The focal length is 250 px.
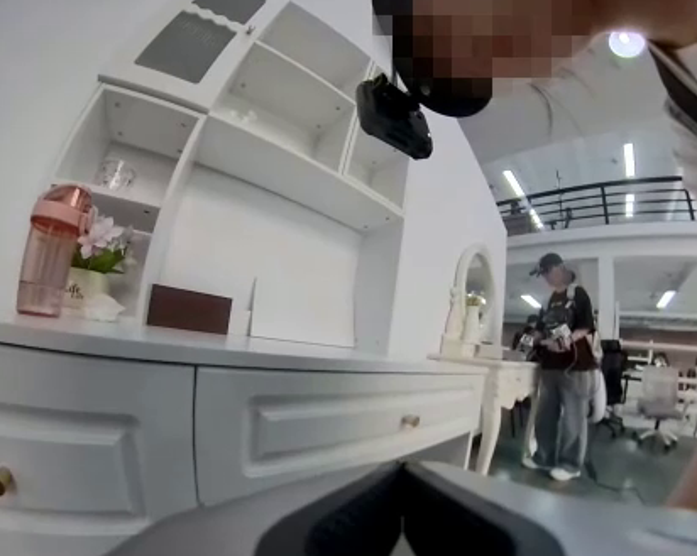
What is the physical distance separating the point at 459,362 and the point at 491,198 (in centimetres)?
164.3

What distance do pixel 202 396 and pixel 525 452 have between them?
2.087m

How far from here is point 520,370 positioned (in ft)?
3.732

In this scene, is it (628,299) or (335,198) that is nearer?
(335,198)

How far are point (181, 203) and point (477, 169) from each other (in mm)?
2108

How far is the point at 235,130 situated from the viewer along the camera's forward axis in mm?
641

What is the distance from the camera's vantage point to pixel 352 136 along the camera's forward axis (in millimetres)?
848

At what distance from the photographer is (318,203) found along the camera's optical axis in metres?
0.966

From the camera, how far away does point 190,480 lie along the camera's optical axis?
7.44 inches

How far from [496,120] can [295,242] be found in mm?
5438

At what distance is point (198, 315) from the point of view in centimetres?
61.8

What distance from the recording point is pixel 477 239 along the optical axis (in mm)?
1829

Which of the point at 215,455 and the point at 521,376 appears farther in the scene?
the point at 521,376

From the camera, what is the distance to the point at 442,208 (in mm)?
1547

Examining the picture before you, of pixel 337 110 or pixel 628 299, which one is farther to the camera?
pixel 628 299

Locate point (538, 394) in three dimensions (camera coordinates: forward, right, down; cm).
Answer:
(131.1, 129.5, 75.8)

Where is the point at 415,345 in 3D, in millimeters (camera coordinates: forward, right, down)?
(1275, 349, 352)
